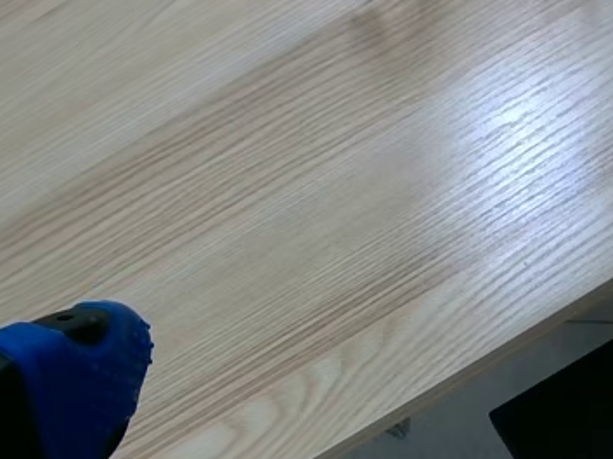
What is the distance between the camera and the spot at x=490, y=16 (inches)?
13.4
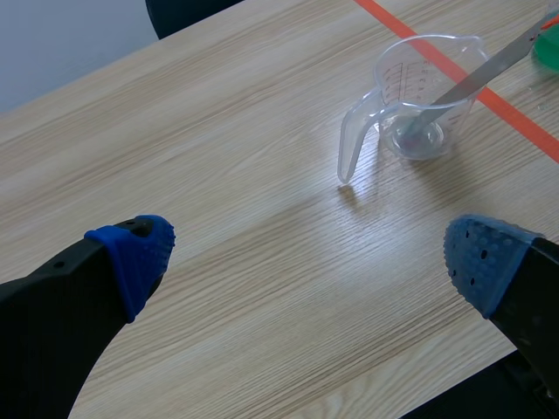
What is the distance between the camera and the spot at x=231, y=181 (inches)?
14.9
